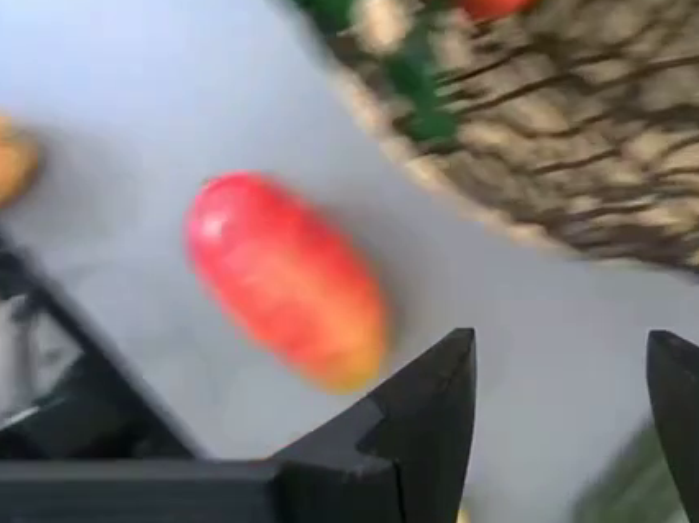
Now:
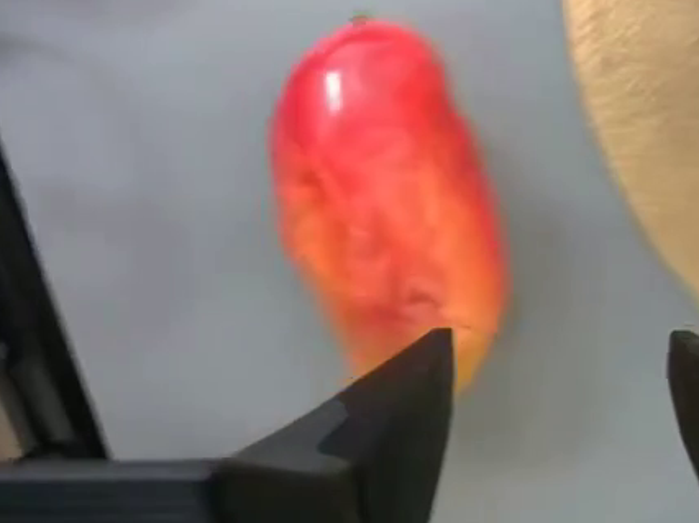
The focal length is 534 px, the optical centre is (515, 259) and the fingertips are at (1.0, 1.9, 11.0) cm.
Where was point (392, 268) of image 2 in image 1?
[298, 322]
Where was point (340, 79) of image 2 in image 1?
[214, 219]
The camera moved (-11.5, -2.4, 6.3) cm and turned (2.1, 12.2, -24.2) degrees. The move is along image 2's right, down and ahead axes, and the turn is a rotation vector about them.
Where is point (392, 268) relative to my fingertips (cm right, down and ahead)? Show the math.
In image 1: (298, 322)
Lens distortion: small
Corrected for the turn = (298, 322) rotated by (-2.1, -12.2, 24.2) degrees = (141, 218)
Disparity in x = 141 - 392 = -251 px
Pixels from centre = 141 - 515 = -374 px
Depth = (focal length · move right - pixels from centre · move ahead) / disparity = (534 · (-11.5) - (-374) · 6.3) / (-251) = (-6141 - (-2356.2)) / (-251) = -3784.8 / (-251) = 15.1 cm
Right of the camera = (x - centre x) · depth / focal length = (392 - 515) · 15.1 / 534 = -3.5 cm
Down from the camera = (y - centre y) · depth / focal length = (268 - 259) · 15.1 / 534 = 0.3 cm
Offset = (right, down, depth) - fingertips = (-3.5, 0.3, 15.1) - (1.0, 1.9, 11.0) = (-4.5, -1.6, 4.1) cm
Between the fingers? no
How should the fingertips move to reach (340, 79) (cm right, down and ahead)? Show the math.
In image 1: (214, 219)
Lens distortion: small
Corrected for the turn = (214, 219) rotated by (-2.1, -12.2, 24.2) degrees = (96, 70)
Disparity in x = 96 - 340 = -244 px
Pixels from centre = 96 - 515 = -419 px
Depth = (focal length · move right - pixels from centre · move ahead) / disparity = (534 · (-11.5) - (-419) · 6.3) / (-244) = (-6141 - (-2639.7)) / (-244) = -3501.3 / (-244) = 14.3 cm
Right of the camera = (x - centre x) · depth / focal length = (340 - 515) · 14.3 / 534 = -4.7 cm
Down from the camera = (y - centre y) · depth / focal length = (79 - 259) · 14.3 / 534 = -4.8 cm
Offset = (right, down, depth) - fingertips = (-4.7, -4.8, 14.3) - (1.0, 1.9, 11.0) = (-5.7, -6.7, 3.3) cm
Between the fingers? no
